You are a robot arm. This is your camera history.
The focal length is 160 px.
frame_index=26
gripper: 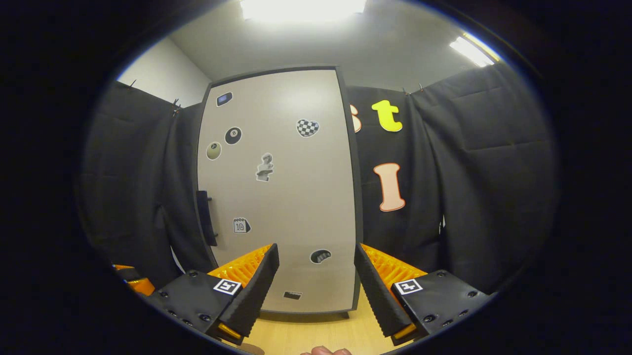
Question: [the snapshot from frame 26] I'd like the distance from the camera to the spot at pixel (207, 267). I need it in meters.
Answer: ~0.768 m

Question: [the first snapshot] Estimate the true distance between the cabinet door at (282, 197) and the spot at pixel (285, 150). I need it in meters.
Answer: ~0.110 m

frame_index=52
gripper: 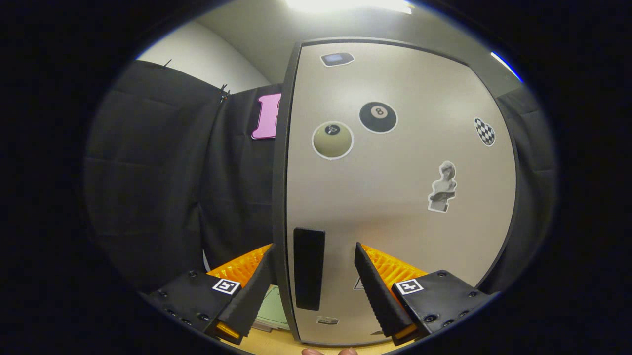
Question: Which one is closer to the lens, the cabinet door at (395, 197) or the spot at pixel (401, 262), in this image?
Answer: the spot at pixel (401, 262)

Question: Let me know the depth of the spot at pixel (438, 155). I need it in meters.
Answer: ~0.141 m

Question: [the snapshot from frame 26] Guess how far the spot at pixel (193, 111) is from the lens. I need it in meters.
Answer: ~0.841 m

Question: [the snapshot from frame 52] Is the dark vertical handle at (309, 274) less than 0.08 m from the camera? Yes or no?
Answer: no

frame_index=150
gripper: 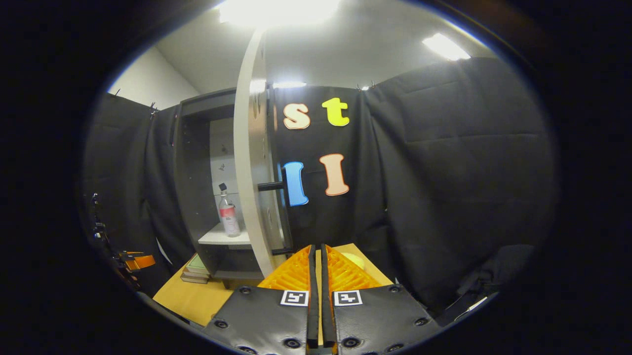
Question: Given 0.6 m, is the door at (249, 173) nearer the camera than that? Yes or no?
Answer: yes

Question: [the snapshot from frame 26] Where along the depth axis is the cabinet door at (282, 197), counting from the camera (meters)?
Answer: ~0.318 m

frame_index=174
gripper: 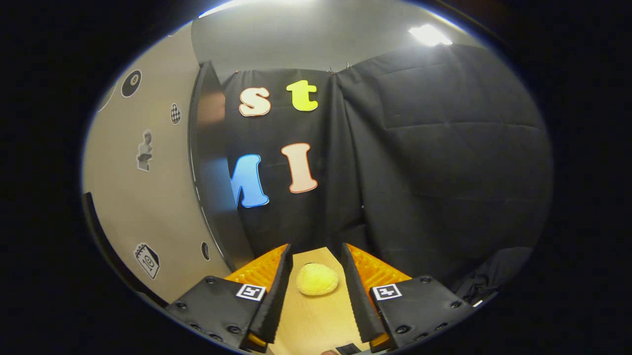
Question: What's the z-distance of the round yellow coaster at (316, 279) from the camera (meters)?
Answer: ~0.472 m

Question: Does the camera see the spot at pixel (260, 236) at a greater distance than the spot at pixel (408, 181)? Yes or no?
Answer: yes

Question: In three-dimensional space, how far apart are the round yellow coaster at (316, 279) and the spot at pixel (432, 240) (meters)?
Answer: ~0.582 m

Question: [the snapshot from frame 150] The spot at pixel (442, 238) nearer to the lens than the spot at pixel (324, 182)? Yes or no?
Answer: yes

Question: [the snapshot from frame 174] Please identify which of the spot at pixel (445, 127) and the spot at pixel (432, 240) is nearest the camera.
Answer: the spot at pixel (445, 127)

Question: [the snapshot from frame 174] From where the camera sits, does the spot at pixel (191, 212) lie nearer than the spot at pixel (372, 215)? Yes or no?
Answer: yes

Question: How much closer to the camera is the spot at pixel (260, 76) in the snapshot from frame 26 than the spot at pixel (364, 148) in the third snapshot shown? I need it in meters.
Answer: 0.758 m

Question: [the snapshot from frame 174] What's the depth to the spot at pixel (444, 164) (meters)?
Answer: ~0.508 m

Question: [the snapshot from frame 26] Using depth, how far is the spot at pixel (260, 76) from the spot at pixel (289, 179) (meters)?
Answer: ~0.330 m

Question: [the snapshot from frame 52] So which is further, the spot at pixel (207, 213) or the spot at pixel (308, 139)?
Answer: the spot at pixel (207, 213)

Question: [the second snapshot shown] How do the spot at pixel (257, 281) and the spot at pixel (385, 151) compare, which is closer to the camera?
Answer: the spot at pixel (257, 281)

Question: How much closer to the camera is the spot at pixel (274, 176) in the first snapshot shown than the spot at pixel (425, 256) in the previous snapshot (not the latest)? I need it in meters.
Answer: 0.374 m

